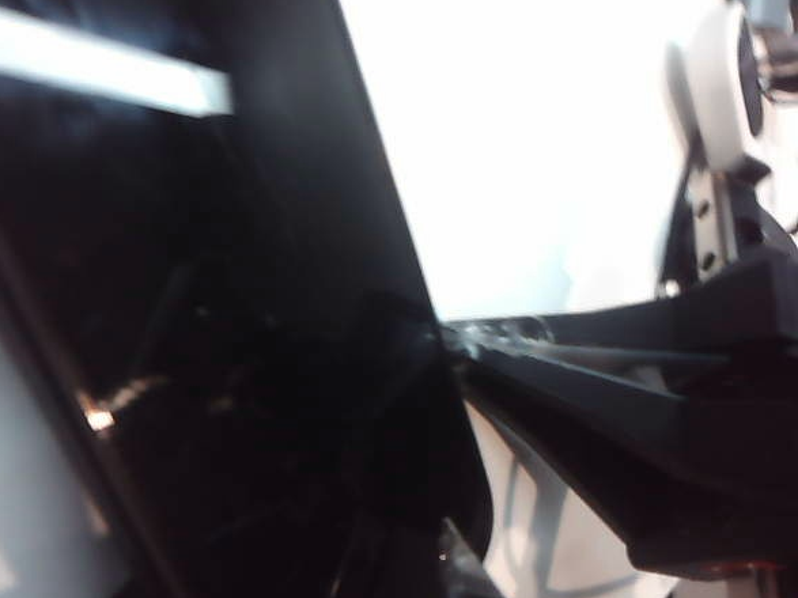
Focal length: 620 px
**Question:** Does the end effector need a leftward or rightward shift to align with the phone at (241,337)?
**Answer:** left

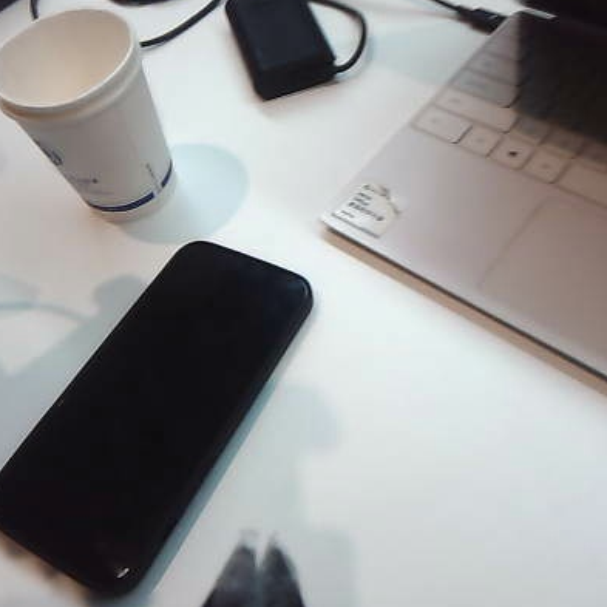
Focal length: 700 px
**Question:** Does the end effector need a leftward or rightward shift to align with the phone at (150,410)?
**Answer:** left

